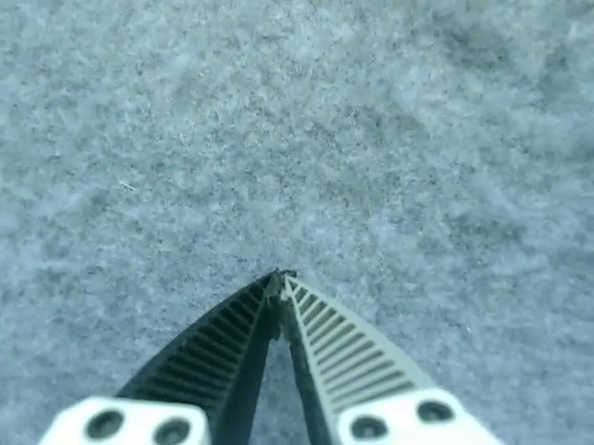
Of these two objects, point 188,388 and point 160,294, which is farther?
point 160,294

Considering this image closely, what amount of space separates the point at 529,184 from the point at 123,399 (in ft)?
0.420

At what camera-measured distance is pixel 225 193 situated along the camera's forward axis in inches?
5.43

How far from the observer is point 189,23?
0.144 meters

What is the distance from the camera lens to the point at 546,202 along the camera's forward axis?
133 mm

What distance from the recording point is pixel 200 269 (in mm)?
136

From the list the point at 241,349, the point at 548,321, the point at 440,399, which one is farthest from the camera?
the point at 548,321

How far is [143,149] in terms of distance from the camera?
0.461ft

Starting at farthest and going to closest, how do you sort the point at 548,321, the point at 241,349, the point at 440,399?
the point at 548,321
the point at 241,349
the point at 440,399

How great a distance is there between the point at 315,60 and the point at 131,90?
6.3cm

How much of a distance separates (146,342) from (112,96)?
0.272 ft

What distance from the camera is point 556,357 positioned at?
0.422ft

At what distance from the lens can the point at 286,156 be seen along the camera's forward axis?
13.8cm

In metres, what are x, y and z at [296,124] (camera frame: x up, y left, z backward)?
(0.032, 0.000, -0.139)

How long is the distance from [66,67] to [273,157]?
0.079m

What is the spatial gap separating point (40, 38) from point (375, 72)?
0.117 m

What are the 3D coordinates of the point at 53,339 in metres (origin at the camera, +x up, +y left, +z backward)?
(-0.038, 0.079, -0.136)

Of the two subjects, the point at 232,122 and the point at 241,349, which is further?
the point at 232,122

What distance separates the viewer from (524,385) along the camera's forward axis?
0.128 meters

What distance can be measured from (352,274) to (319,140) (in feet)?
0.148

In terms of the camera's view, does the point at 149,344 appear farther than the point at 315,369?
Yes

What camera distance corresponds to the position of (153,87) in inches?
5.60

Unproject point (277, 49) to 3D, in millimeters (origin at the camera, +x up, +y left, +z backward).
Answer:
(58, 7, -141)
